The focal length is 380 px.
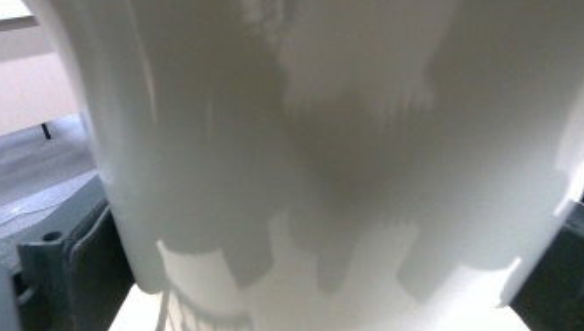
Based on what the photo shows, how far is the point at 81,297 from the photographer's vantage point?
0.218ft

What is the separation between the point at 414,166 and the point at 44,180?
6.232ft

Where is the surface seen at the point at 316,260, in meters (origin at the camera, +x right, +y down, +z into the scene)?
(0.004, 0.015, 0.059)

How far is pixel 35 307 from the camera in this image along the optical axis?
0.204 feet

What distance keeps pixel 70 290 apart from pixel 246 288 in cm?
3.1

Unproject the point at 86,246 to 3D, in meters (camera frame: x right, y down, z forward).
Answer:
(-0.037, 0.015, 0.066)

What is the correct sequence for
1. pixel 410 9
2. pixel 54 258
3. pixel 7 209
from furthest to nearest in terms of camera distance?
pixel 7 209 → pixel 54 258 → pixel 410 9

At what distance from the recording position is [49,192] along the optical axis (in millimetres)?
1524

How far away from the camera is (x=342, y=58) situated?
42mm

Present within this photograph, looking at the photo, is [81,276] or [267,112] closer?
[267,112]

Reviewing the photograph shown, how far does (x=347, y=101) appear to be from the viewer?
4.5 centimetres

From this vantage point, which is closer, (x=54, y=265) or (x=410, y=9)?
(x=410, y=9)

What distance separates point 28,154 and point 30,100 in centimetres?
65.1

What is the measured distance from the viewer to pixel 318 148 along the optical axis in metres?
0.05

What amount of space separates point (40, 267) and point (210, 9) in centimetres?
5.3

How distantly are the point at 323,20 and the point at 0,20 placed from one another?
1.44 metres

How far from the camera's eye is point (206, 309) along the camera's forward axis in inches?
2.66

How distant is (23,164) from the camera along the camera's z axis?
1698 millimetres

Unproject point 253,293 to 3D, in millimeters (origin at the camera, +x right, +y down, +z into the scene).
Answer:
(-6, 21, 64)

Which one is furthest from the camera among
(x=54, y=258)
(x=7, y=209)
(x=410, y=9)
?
(x=7, y=209)

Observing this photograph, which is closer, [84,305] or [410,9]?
[410,9]

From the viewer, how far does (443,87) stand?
45 mm

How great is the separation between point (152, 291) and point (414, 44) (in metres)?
0.06
